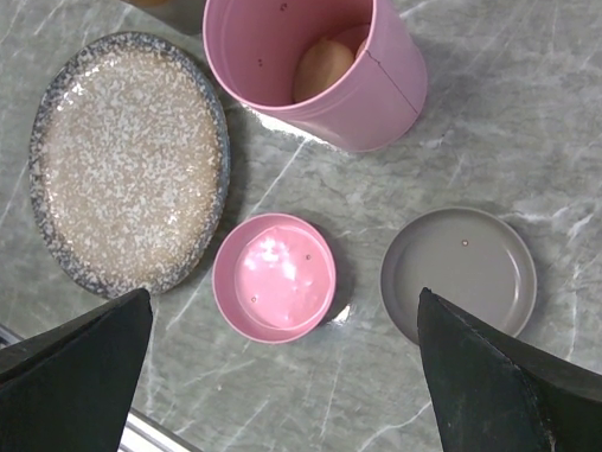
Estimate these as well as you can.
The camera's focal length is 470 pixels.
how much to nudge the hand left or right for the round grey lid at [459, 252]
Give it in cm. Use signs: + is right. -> 13.1
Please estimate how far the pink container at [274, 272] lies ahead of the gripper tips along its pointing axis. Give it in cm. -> 17.0
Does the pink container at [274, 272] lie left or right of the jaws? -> left
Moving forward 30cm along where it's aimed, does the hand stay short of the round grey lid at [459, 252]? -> No
